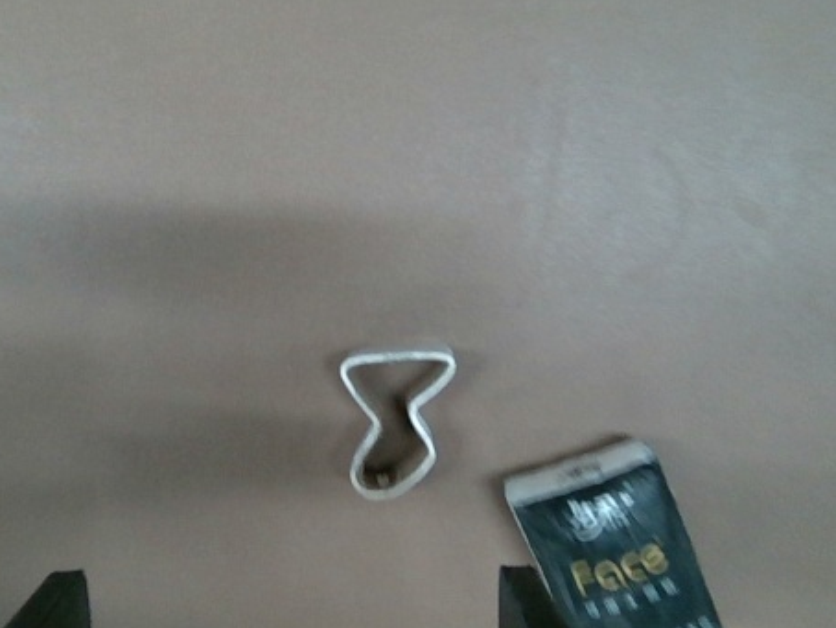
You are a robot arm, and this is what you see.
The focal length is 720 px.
The along-axis distance from the fingertips to the black printed packet works out to 3 in.
The black printed packet lies to the gripper's right.
